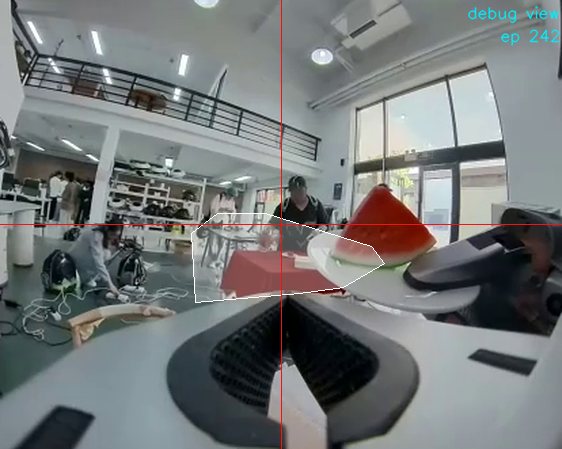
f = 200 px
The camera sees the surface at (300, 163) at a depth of 5427 millimetres.
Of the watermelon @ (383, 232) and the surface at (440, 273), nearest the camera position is the surface at (440, 273).
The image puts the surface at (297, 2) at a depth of 2887 millimetres.
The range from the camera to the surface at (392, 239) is 159 millimetres.
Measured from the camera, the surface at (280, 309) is 104 millimetres away.
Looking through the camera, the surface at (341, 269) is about 166 millimetres away.
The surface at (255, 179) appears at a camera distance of 6384 millimetres.
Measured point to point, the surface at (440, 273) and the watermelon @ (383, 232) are 54 millimetres apart.
